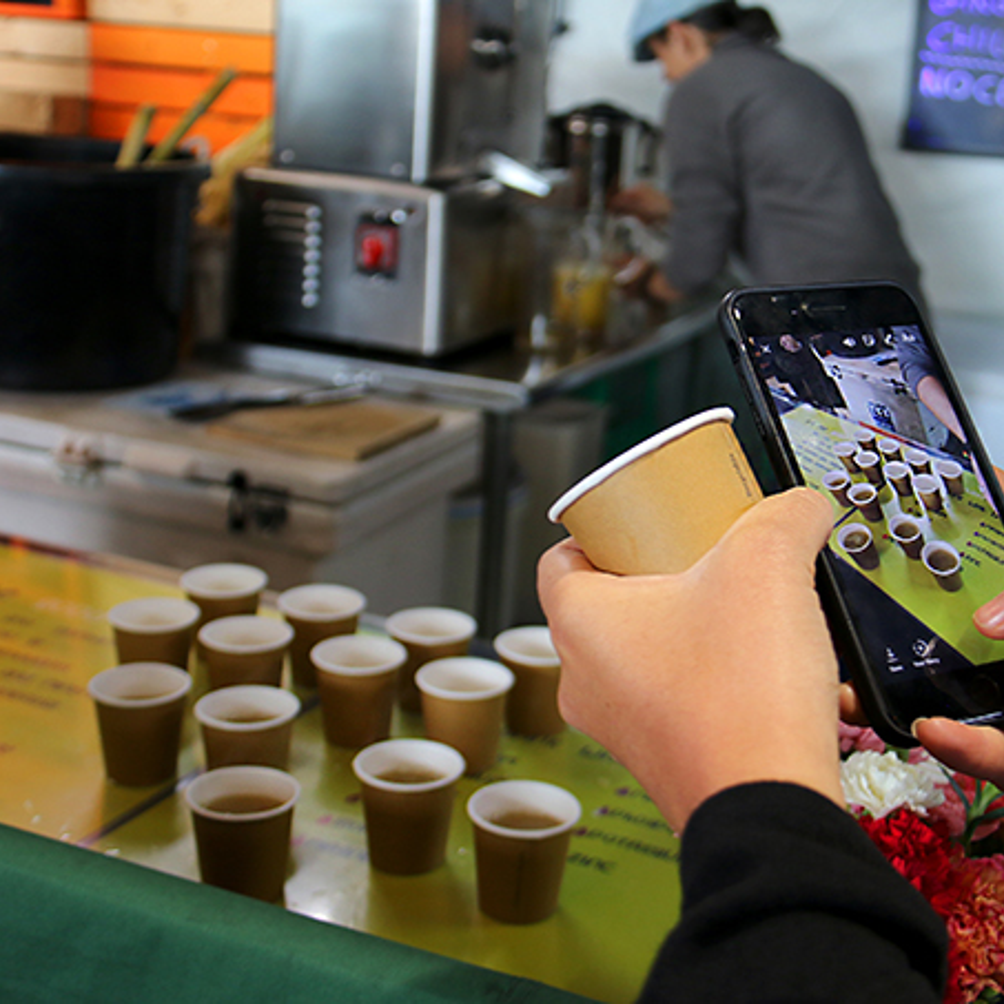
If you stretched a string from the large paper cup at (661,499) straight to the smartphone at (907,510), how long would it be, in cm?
10.3 cm
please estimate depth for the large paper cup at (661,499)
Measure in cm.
50.6 cm
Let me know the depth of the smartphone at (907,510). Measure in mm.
575 mm
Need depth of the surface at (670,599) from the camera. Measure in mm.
481 mm
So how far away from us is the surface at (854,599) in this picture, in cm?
55.6 cm
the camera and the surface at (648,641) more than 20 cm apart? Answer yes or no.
yes
